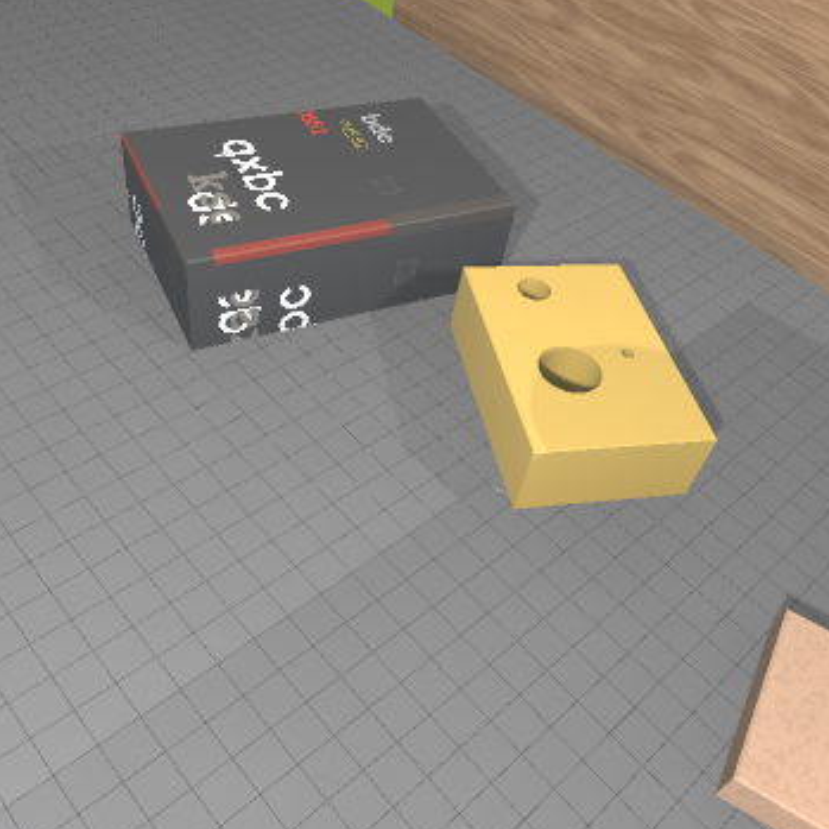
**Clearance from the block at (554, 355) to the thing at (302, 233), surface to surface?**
About 16 mm.

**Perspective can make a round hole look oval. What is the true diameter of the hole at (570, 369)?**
About 23 mm.

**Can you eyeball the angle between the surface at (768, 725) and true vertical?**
About 89 degrees.

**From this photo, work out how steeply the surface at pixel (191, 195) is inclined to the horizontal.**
About 0 degrees.

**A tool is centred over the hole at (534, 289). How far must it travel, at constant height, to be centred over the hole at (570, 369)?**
About 42 mm.

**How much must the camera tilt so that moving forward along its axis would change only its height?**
About 44 degrees.

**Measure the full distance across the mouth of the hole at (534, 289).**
About 13 mm.

